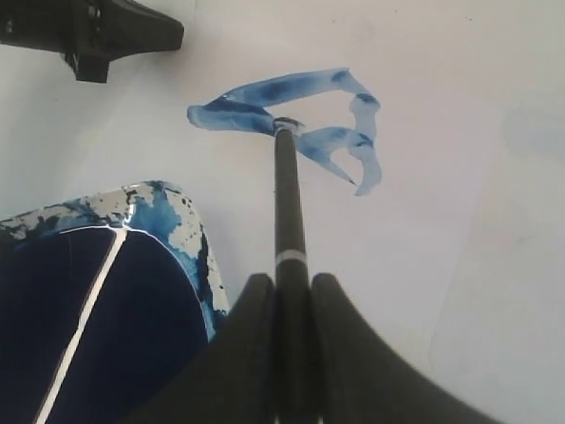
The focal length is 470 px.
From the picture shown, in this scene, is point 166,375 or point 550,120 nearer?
point 166,375

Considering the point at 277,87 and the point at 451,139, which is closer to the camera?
the point at 451,139

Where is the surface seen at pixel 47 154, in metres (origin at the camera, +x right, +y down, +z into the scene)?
(-0.198, -0.049, 0.397)

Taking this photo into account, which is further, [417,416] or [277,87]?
[277,87]

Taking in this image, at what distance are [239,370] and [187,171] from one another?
1.030 ft

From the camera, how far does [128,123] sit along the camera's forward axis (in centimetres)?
39.7

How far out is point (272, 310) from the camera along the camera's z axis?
10.3 cm

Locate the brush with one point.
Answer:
[287,207]

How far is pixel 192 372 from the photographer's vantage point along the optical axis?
0.079 m

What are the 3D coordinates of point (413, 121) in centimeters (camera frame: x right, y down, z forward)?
(10.5, -7.2, 37.1)

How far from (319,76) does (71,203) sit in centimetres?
22.2

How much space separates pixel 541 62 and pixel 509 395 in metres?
0.254

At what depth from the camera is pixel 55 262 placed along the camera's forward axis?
35.9 cm

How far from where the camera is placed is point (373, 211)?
35.3cm

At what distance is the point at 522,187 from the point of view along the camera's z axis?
34.6 centimetres

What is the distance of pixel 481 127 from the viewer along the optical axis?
14.30 inches

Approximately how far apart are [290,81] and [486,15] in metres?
0.175

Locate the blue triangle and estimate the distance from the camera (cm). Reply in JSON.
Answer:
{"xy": [285, 86], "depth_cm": 39.2}

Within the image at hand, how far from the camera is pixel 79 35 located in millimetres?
319
